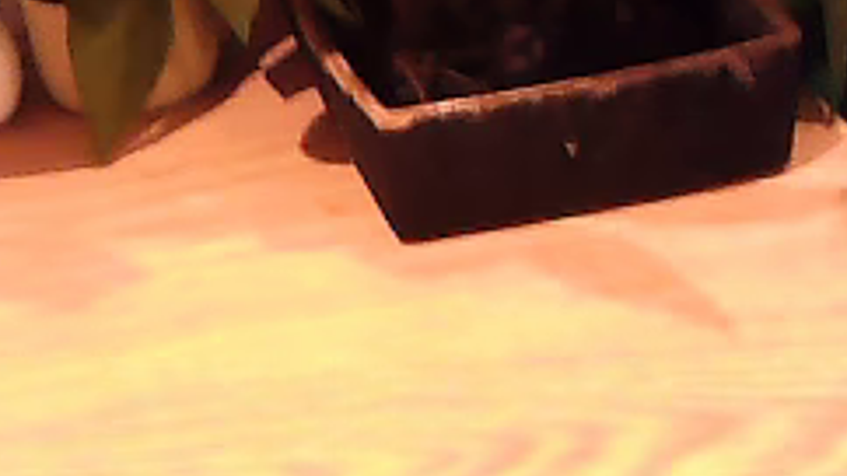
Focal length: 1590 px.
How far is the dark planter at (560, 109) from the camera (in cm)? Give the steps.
Real size ≈ 12.4 cm
Endpoints: (341, 123), (795, 95)
Size in pixels = sqrt((795 - 341)^2 + (123 - 95)^2) = 455 px
Distance from the camera = focal length * real size / size in pixels = 1590 * 12.4 / 455 = 43.3 cm
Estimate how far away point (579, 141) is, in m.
0.43
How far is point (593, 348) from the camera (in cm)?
39.1
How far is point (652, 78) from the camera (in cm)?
42.2
